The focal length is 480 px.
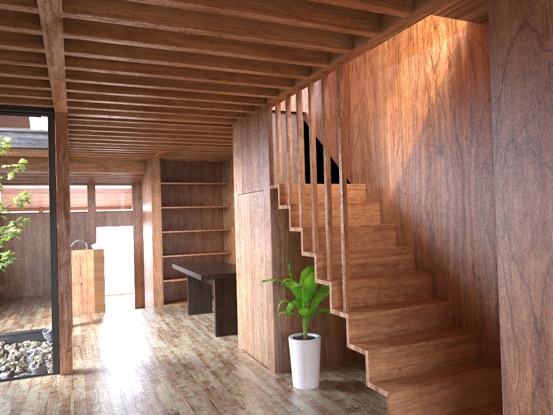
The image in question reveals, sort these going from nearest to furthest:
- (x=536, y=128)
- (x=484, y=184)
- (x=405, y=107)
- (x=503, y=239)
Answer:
(x=536, y=128)
(x=503, y=239)
(x=484, y=184)
(x=405, y=107)

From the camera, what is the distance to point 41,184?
902cm

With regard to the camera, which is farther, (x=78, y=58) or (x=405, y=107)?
(x=405, y=107)

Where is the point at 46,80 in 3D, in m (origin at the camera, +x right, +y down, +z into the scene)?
(-1.71, -0.93, 3.44)

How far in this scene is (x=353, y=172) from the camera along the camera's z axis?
439cm

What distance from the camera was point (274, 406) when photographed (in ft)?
10.9

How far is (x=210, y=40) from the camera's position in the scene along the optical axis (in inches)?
110

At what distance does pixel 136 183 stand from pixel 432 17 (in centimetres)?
752

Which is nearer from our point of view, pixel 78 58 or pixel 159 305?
pixel 78 58

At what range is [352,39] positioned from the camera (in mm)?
2842

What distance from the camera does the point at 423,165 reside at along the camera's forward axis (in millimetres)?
3526

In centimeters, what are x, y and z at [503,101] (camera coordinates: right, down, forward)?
(85, -42, 186)

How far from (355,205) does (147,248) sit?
489 centimetres

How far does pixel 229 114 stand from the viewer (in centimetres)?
458

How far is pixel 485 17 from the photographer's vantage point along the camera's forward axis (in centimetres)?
292

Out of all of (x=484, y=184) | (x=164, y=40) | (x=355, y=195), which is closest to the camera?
(x=164, y=40)

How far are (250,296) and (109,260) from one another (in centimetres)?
796

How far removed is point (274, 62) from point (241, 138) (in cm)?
155

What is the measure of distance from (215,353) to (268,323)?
0.88m

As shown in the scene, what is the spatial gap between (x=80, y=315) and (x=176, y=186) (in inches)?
96.8

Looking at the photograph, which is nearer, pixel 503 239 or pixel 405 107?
pixel 503 239

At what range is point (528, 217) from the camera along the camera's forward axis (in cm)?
177

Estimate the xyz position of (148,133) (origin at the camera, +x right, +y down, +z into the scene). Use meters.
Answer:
(-1.51, -0.85, 5.33)
